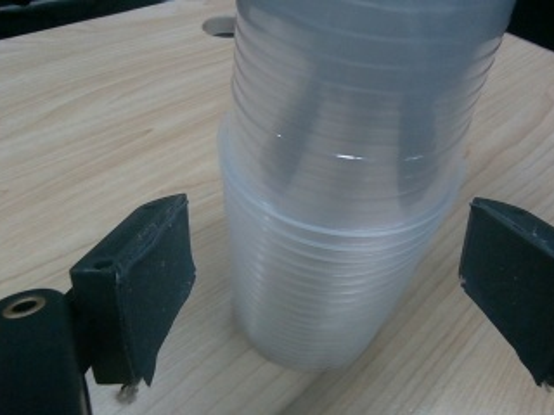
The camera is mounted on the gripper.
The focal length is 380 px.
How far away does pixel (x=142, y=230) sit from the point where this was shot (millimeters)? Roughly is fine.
81 millimeters
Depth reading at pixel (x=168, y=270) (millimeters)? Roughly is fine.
88 millimeters
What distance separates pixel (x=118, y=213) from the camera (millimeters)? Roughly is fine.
214 millimeters
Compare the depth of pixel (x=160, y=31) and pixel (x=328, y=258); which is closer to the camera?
pixel (x=328, y=258)
